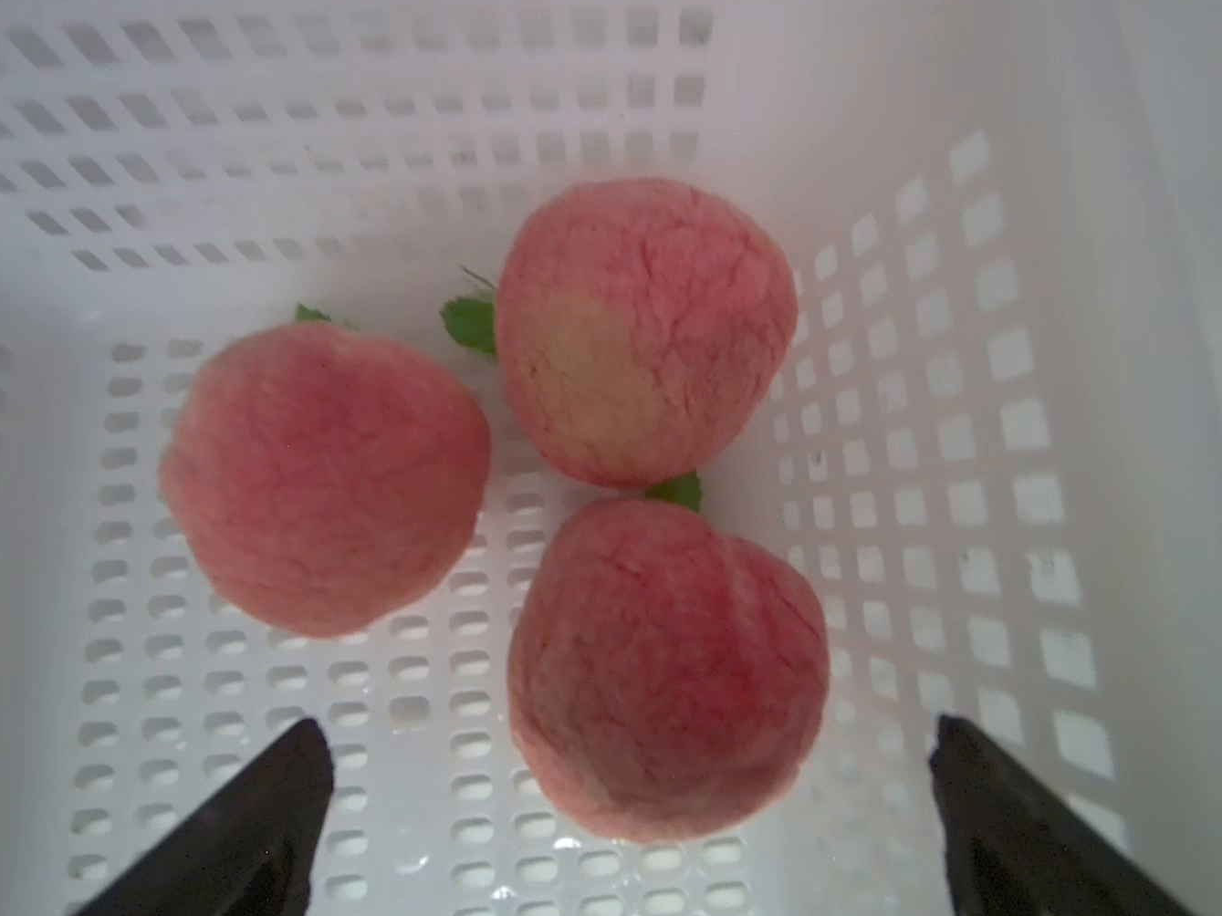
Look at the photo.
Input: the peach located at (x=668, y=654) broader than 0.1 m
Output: No
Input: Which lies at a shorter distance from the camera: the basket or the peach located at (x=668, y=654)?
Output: peach
